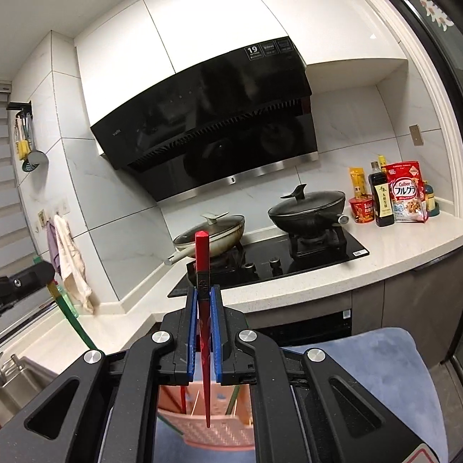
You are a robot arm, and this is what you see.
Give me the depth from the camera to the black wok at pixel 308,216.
676mm
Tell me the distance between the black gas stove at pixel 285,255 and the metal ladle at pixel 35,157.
1109mm
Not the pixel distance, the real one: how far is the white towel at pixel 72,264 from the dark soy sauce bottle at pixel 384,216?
1292mm
